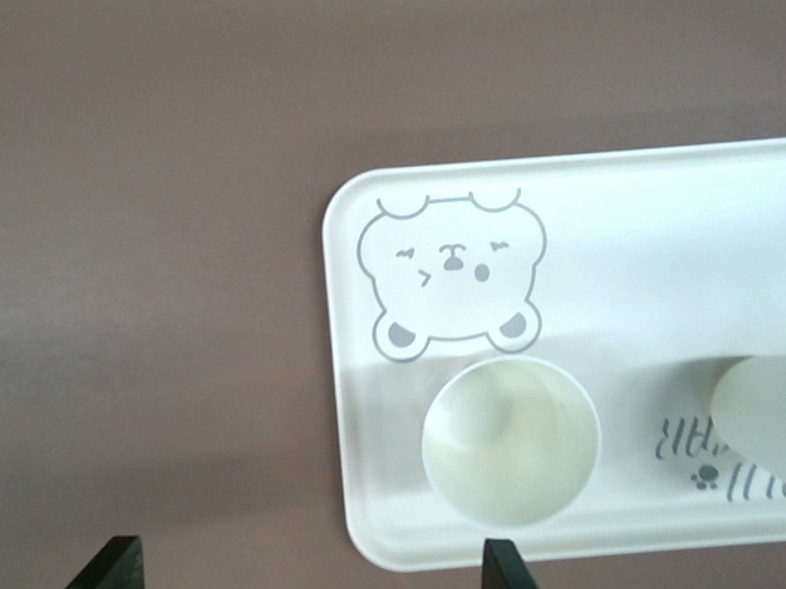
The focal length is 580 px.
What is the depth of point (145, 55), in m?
0.31
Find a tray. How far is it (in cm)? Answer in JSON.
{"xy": [643, 269], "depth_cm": 31.8}
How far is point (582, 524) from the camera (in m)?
0.33
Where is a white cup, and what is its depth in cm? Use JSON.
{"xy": [511, 442], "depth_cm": 32.7}
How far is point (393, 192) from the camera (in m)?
0.31
